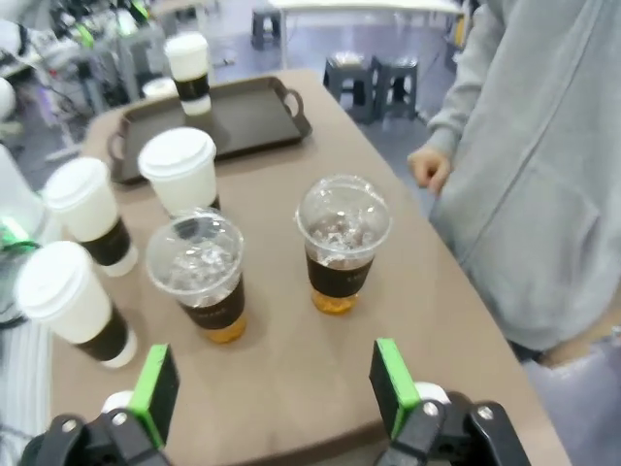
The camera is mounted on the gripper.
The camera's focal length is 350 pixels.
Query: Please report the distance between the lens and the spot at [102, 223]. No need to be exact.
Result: 38 centimeters
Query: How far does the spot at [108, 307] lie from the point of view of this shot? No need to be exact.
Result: 32 centimeters
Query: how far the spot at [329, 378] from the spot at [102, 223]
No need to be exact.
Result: 33 centimeters
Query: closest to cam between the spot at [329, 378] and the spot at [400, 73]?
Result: the spot at [329, 378]
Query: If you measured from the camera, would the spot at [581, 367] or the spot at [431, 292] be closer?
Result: the spot at [431, 292]
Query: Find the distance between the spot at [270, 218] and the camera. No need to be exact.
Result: 53 centimeters
